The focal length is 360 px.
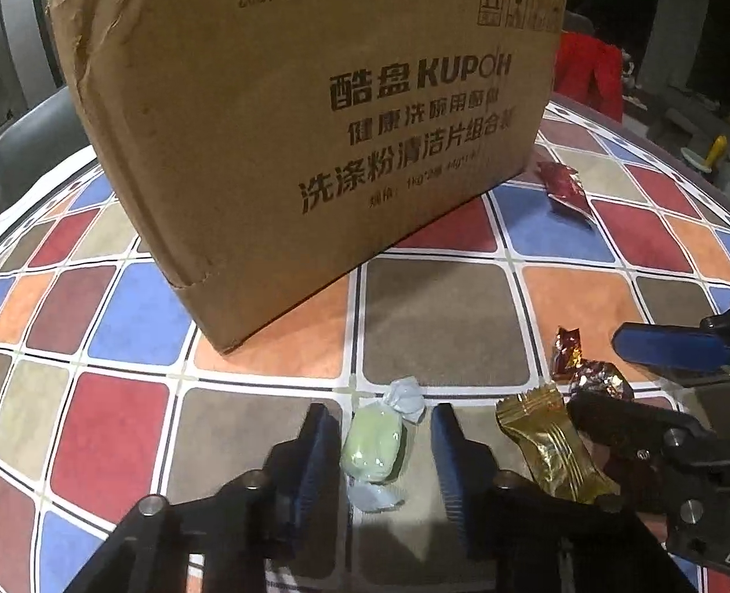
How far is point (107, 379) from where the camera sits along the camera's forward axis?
5.47 inches

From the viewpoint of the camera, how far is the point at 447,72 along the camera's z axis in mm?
119

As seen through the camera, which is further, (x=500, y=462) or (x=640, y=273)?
(x=640, y=273)

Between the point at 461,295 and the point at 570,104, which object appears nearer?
the point at 461,295

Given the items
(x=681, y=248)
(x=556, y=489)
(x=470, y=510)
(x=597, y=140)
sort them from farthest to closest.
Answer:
(x=597, y=140) → (x=681, y=248) → (x=556, y=489) → (x=470, y=510)

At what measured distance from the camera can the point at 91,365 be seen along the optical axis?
14.4 cm

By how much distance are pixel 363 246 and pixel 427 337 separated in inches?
1.98

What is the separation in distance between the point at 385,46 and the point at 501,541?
0.139 meters

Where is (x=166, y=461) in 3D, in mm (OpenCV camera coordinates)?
(-81, 64, 115)

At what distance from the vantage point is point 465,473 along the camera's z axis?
7.9cm

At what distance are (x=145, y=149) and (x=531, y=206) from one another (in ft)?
0.682

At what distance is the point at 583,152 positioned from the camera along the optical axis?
0.258 m

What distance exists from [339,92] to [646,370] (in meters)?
0.174

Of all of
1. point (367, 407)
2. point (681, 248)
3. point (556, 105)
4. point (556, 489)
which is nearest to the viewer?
point (556, 489)

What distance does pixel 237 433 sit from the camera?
0.123m

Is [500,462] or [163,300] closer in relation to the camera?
[500,462]

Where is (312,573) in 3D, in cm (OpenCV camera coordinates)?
(-1.9, 9.0, 9.0)

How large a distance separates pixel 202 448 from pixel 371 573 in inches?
3.07

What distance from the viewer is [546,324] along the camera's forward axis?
0.147 meters

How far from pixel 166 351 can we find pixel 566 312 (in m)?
0.190

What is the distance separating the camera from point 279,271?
135mm

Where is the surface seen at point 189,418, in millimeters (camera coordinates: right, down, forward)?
(-72, 48, 127)

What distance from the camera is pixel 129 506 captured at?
0.102m
